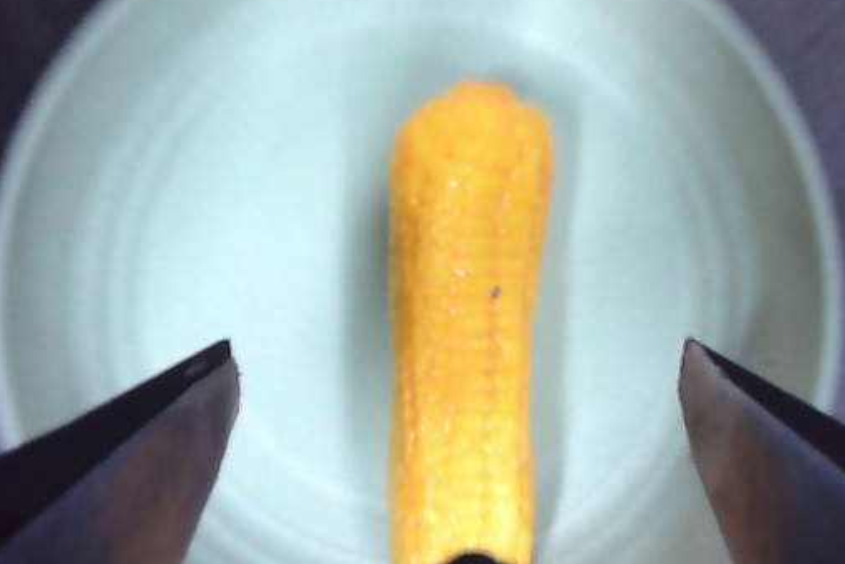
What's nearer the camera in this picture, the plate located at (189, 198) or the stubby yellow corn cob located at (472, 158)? The stubby yellow corn cob.
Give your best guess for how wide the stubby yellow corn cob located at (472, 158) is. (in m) 0.031 m or so.
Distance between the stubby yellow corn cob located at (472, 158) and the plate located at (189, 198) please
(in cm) Just about 8.3 cm.
